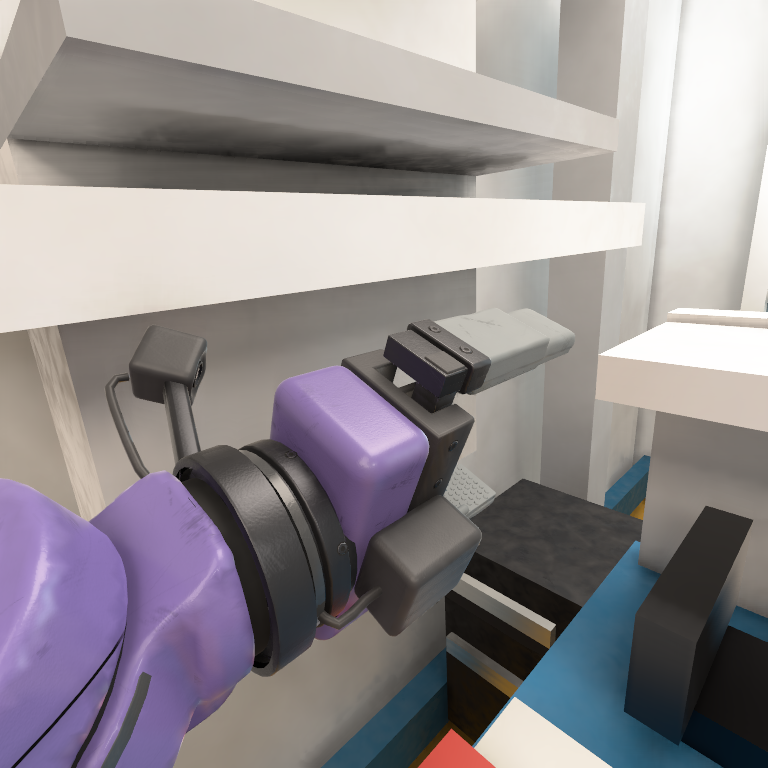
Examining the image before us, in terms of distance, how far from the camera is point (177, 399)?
17.4 centimetres

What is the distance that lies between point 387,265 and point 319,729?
46.30 inches

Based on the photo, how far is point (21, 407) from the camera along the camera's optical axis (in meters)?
0.579

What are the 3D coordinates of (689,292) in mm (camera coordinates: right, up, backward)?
(1326, 397, -2008)

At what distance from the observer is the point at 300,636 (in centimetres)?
12.5

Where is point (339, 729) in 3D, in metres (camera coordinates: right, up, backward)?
(-0.107, -0.834, -1.116)

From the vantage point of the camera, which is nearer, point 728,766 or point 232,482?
point 232,482

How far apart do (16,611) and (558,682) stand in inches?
20.03

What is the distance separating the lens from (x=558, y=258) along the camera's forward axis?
1.171 meters

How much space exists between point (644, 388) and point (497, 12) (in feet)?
3.627

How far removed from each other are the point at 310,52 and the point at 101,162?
7.50 inches

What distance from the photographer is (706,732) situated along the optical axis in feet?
1.240

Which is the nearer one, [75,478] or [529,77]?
[75,478]

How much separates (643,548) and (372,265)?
543mm

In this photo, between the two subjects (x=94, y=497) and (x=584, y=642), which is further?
(x=584, y=642)

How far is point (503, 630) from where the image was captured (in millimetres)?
1001

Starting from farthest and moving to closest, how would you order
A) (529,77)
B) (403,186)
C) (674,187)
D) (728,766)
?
(674,187) > (529,77) > (403,186) > (728,766)

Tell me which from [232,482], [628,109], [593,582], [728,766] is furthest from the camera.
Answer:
[628,109]

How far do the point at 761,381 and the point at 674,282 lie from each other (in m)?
2.049

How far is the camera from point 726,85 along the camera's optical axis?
1758mm

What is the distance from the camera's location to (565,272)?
116.7cm

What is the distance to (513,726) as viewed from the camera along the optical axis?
34.9 centimetres

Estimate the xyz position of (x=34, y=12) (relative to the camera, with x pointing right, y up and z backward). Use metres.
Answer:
(-0.140, 0.149, -0.186)
